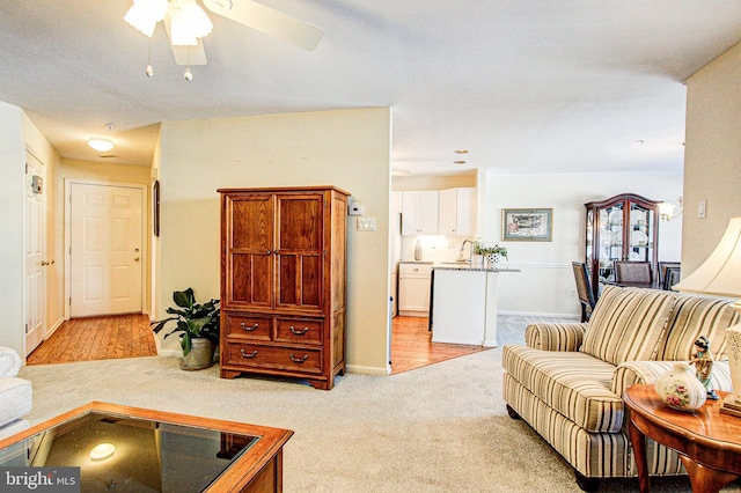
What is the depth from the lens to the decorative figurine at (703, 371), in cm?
147.4
